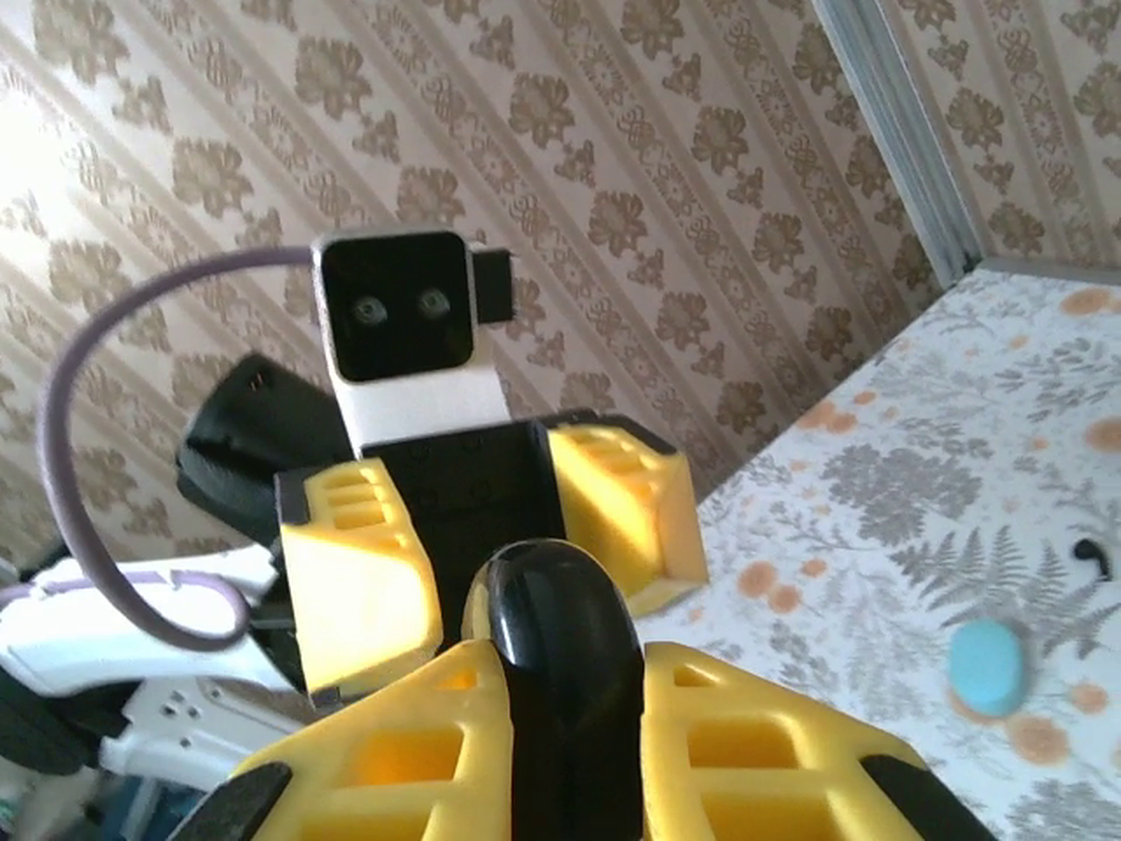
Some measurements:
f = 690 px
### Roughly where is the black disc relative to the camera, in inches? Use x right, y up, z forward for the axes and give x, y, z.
(0.0, -1.2, 3.2)

